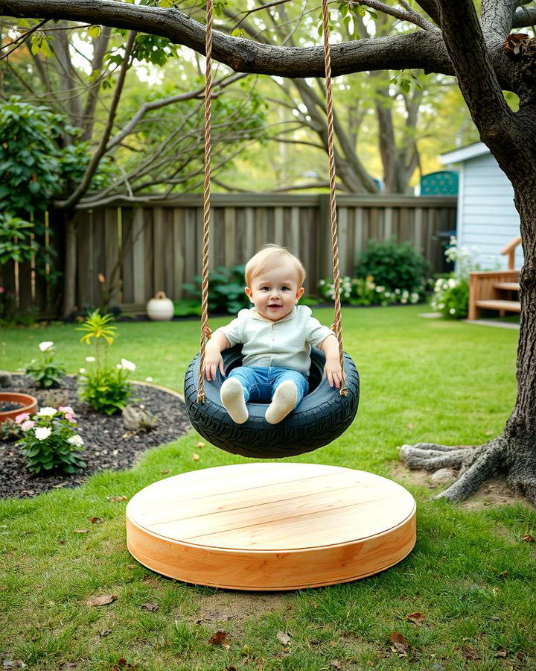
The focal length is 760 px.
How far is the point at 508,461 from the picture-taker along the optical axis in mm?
4230

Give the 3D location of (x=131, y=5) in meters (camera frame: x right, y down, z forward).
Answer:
(-0.63, -1.51, 3.47)

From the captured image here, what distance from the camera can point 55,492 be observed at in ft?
14.2

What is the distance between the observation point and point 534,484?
4055mm

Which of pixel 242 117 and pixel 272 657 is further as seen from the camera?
pixel 242 117

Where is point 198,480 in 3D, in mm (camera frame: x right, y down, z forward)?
(-373, 776, 4051)

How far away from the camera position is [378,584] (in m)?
3.24

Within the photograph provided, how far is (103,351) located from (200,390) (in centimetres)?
507

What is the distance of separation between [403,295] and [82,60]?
6.22 m

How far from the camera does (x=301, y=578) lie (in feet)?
10.3

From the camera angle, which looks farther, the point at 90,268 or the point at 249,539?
the point at 90,268

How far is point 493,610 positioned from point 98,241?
349 inches

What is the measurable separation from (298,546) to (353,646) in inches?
19.6

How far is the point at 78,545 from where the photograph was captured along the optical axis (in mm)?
3643

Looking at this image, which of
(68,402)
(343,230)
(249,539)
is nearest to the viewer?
(249,539)

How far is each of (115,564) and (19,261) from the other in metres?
6.24

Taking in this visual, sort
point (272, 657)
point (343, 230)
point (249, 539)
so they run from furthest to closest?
point (343, 230), point (249, 539), point (272, 657)

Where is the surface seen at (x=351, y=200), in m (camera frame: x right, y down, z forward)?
(1.42, -2.27, 12.78)

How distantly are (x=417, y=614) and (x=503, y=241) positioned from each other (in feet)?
33.2

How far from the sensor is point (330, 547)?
3.15 m

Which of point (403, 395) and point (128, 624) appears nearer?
point (128, 624)

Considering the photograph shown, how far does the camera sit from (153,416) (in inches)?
222

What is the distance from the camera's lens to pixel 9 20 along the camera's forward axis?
7.64m
